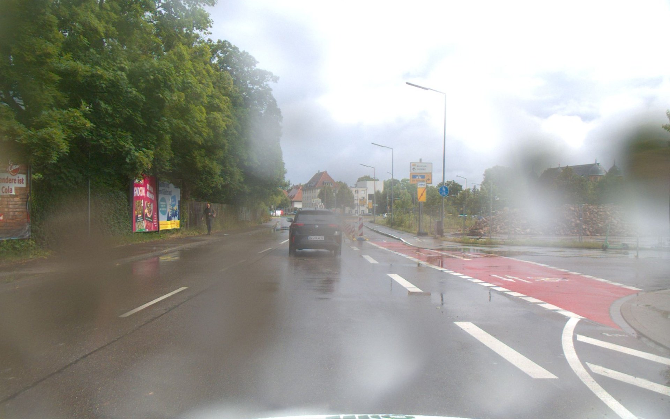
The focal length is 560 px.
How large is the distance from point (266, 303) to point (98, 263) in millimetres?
8129

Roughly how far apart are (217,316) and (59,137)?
7.99 m

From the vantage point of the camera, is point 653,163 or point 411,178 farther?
point 411,178

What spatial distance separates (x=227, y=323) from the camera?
25.0 ft

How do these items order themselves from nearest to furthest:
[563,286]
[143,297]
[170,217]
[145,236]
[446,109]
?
1. [143,297]
2. [563,286]
3. [145,236]
4. [170,217]
5. [446,109]

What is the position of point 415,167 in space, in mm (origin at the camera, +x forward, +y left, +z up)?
(40148, -5319, 2617)

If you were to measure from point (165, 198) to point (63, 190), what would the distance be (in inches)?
510

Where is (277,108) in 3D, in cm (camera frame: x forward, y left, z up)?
(4888, 550, 803)

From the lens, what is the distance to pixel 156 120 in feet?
58.0

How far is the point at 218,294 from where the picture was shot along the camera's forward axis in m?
9.98

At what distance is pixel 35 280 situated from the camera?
1178 cm

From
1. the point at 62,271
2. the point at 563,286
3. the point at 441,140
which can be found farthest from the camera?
the point at 441,140

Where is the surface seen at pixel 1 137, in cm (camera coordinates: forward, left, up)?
(1261, 759, 146)

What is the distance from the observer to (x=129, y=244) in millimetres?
22144

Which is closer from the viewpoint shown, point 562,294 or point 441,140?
point 562,294

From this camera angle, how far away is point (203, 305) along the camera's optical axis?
899 centimetres

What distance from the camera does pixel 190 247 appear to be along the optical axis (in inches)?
932

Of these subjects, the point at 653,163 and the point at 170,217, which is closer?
the point at 653,163

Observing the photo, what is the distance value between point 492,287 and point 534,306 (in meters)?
2.26

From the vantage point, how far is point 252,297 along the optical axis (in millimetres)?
9653

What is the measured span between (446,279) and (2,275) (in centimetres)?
2532

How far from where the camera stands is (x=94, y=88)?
16148 millimetres

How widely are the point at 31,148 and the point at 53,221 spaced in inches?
202
